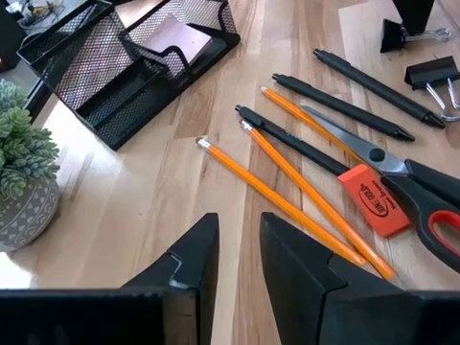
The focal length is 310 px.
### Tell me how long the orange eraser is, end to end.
4.9 cm end to end.

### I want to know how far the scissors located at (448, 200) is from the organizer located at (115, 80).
I get 33.4 cm.

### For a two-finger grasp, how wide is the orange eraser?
Probably around 2.1 cm.

